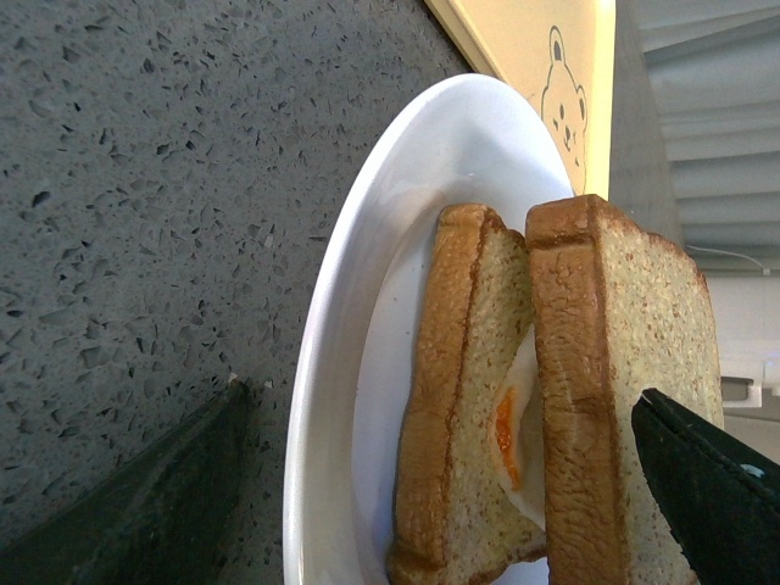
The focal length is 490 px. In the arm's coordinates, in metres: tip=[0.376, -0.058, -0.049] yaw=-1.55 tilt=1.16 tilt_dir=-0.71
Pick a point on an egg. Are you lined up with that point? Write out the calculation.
Egg: at (512, 428)
Spot straight below the gripper: (300, 399)
Error right in the image: about 0.062 m
Error up in the image: about -0.007 m
Image right, in the arm's axes = (cos(yaw), sin(yaw)) = (cos(-1.55), sin(-1.55)) = (0.021, -1.000)
Image up, in the arm's axes = (-sin(yaw), cos(yaw)) = (1.000, 0.021)
Move = error right * image right + error up * image up = 0.062 * (0.021, -1.000) + (-0.007) * (1.000, 0.021) = (-0.006, -0.062) m
New position = tip + move = (0.376, -0.058) + (-0.006, -0.062) = (0.370, -0.120) m
Distance to move = sqrt((-0.006)^2 + (-0.062)^2) = 0.062 m
Lined up (within 0.02 m)? 0.062 >= 0.02, so no
